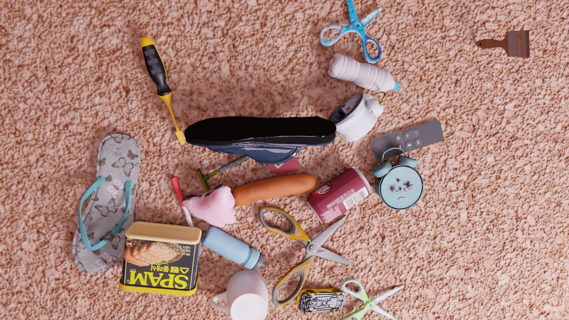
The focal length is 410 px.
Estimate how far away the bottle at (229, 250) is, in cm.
78.2
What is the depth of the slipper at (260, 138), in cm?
72.5
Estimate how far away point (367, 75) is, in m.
0.74
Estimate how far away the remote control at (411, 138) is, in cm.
80.8
